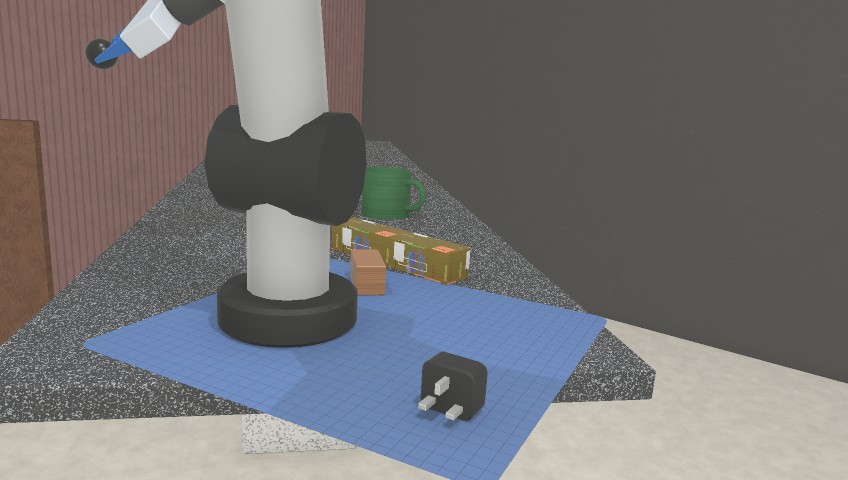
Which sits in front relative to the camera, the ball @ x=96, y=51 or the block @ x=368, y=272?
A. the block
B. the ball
A.

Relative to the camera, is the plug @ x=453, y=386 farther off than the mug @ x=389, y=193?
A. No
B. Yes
A.

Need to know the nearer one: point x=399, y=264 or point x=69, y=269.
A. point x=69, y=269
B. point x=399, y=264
B.

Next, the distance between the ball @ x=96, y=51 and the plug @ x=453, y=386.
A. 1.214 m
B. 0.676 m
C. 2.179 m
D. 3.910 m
B.

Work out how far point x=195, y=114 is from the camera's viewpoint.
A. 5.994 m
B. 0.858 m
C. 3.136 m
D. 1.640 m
C.

